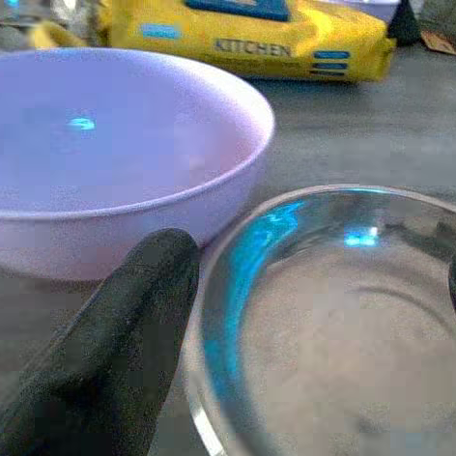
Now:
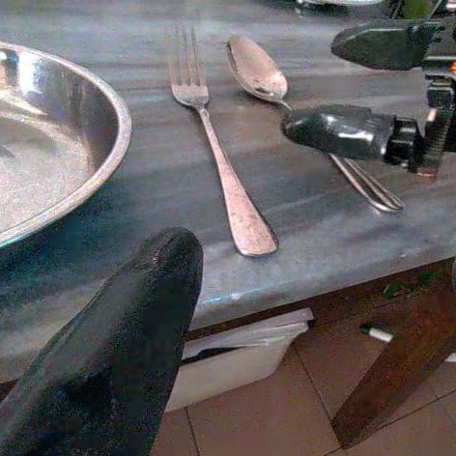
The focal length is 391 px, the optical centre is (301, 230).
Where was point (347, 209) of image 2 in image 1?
out of view
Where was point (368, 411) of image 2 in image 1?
out of view
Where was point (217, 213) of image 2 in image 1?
out of view
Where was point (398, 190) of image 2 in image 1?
out of view
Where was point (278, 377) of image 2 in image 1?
out of view
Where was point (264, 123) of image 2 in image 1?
out of view
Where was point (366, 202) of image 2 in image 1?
out of view
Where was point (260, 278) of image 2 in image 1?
out of view
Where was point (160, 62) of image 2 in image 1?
out of view
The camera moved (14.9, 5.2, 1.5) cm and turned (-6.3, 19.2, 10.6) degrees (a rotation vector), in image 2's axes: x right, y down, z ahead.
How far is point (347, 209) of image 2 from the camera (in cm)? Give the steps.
Same point in image 1: out of view, so can't triangulate
Depth by eye ~ 22.5 cm
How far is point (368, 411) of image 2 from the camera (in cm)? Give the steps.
Same point in image 1: out of view, so can't triangulate
Depth by eye ~ 73.6 cm
